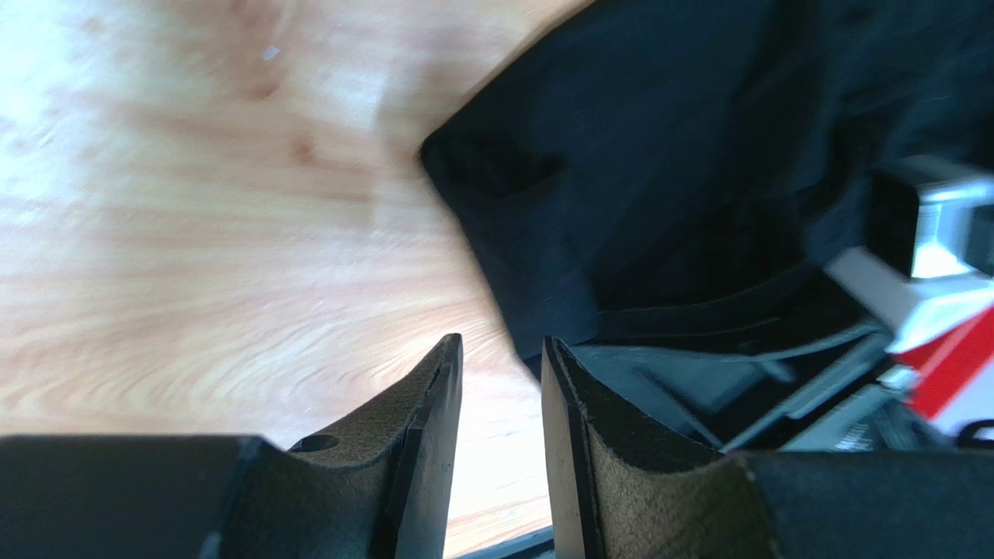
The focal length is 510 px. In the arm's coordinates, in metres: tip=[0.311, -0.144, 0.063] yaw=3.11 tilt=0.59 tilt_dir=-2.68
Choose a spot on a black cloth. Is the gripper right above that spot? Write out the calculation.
Black cloth: at (650, 165)
Going straight down, the gripper lands at: (427, 260)
Error right in the picture ~ 0.102 m
Error up in the picture ~ 0.020 m
Picture right, in the arm's axes = (cos(yaw), sin(yaw)) = (cos(3.11), sin(3.11)) = (-1.000, 0.032)
Picture up, in the arm's axes = (-sin(yaw), cos(yaw)) = (-0.032, -1.000)
Move = error right * picture right + error up * picture up = 0.102 * (-1.000, 0.032) + 0.020 * (-0.032, -1.000) = (-0.103, -0.017) m
Goal = tip + move = (0.311, -0.144) + (-0.103, -0.017) = (0.208, -0.161) m
Length of the move = sqrt((-0.103)**2 + (-0.017)**2) = 0.104 m
Lined up (within 0.02 m)? 0.104 >= 0.02, so no
